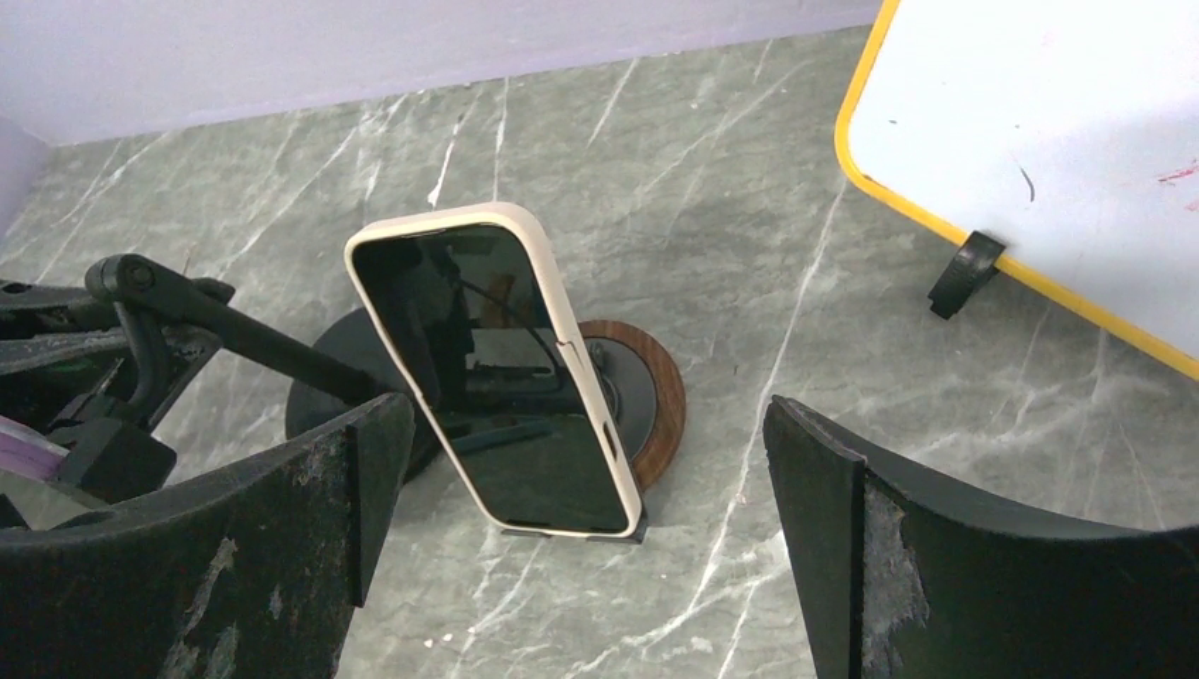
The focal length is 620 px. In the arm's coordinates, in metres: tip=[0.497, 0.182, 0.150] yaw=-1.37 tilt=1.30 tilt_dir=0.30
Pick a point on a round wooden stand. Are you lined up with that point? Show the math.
Round wooden stand: pixel (653, 389)
Spot straight below the gripper: (707, 500)
Error right in the image ≈ -0.019 m
Error up in the image ≈ 0.050 m
Image right, in the arm's axes = (cos(yaw), sin(yaw)) = (cos(-1.37), sin(-1.37)) = (0.199, -0.980)
Image up, in the arm's axes = (-sin(yaw), cos(yaw)) = (0.980, 0.199)
Move = error right * image right + error up * image up = -0.019 * (0.199, -0.980) + 0.050 * (0.980, 0.199) = (0.045, 0.029) m
Target = tip + move = (0.497, 0.182) + (0.045, 0.029) = (0.542, 0.211) m
Length of the move = sqrt(0.045^2 + 0.029^2) = 0.054 m
Lined up (within 0.02 m)? 0.054 >= 0.02, so no
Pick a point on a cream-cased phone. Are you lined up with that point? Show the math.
Cream-cased phone: pixel (488, 375)
Spot straight below the gripper: (707, 500)
Error right in the image ≈ -0.060 m
Error up in the image ≈ 0.035 m
Image right, in the arm's axes = (cos(yaw), sin(yaw)) = (cos(-1.37), sin(-1.37)) = (0.199, -0.980)
Image up, in the arm's axes = (-sin(yaw), cos(yaw)) = (0.980, 0.199)
Move = error right * image right + error up * image up = -0.060 * (0.199, -0.980) + 0.035 * (0.980, 0.199) = (0.022, 0.066) m
Target = tip + move = (0.497, 0.182) + (0.022, 0.066) = (0.519, 0.248) m
Length of the move = sqrt(0.022^2 + 0.066^2) = 0.070 m
Lined up (within 0.02 m)? 0.070 >= 0.02, so no
